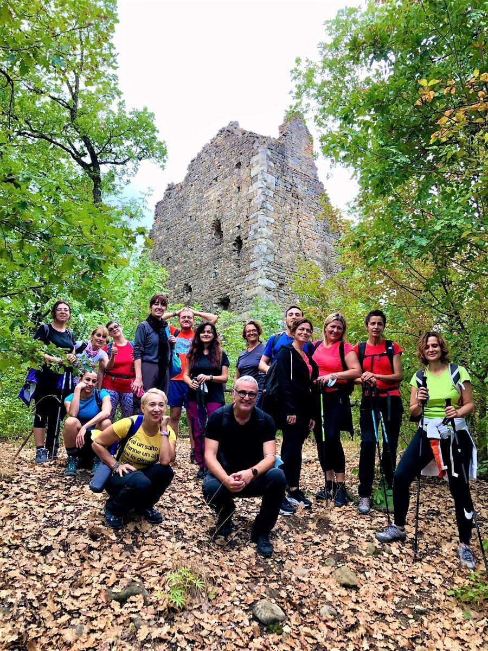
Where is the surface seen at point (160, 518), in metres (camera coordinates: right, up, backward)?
(-0.73, -1.69, -3.27)

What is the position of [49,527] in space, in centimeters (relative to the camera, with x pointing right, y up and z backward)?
(-158, -163, -304)

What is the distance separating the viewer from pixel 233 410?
122 inches

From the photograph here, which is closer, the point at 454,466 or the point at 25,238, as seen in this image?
the point at 25,238

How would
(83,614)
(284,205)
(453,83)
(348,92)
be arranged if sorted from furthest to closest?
(284,205)
(348,92)
(453,83)
(83,614)

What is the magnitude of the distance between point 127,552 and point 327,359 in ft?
8.11

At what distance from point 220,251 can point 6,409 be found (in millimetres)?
7540

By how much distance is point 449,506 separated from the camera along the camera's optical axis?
410 cm

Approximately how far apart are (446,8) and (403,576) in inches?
187

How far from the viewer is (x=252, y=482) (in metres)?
2.95

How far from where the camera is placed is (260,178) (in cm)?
1101

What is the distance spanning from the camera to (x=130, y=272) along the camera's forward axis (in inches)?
325

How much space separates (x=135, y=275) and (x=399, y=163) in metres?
6.03

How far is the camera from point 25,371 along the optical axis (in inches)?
192

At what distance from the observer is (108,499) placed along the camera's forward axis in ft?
10.5

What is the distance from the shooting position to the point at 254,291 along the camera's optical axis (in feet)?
33.8

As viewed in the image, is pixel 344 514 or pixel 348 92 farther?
pixel 348 92

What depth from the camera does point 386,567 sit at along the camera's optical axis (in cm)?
303

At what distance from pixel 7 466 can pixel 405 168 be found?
17.0 feet

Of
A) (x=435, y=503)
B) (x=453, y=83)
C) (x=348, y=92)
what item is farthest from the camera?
(x=348, y=92)

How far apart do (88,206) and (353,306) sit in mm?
3913

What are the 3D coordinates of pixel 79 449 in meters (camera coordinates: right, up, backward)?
(-1.78, -1.34, -4.05)

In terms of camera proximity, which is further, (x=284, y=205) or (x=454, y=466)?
(x=284, y=205)
